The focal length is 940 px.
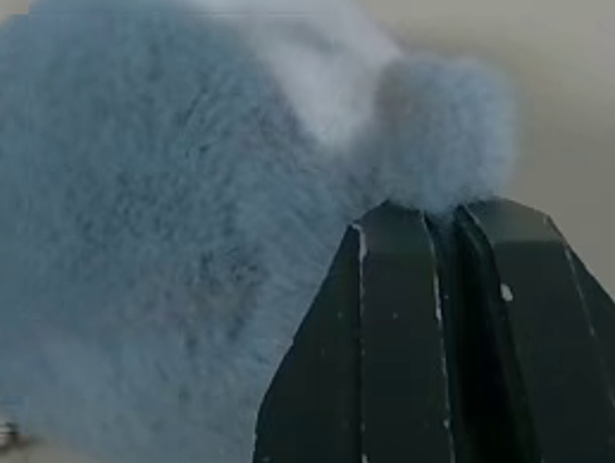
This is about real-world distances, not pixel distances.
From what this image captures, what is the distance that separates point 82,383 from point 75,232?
18 millimetres

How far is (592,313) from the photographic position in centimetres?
7.4

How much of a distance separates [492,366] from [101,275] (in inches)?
2.10

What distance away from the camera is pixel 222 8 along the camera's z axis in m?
0.11

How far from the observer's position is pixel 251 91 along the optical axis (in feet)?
0.34

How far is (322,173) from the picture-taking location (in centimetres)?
9.9

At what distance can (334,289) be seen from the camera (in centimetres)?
7.7

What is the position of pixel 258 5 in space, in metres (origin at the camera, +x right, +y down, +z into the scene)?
(-0.006, -0.027, 0.111)

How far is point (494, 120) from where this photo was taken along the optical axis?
3.81 inches

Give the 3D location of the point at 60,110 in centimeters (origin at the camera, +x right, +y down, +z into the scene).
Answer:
(-2.9, -1.4, 11.1)

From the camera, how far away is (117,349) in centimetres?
11.1

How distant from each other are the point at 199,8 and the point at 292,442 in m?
0.06

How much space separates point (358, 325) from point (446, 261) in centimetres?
1.6

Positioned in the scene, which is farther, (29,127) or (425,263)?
(29,127)

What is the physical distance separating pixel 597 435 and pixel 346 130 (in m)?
0.05

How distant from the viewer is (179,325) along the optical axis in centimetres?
10.7

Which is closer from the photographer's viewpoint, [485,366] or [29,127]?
[485,366]

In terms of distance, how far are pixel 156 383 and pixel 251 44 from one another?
4.0cm

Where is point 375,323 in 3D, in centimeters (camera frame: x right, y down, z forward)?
(0.5, 0.7, 7.3)

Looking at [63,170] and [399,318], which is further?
[63,170]

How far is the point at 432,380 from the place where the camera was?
0.225 ft
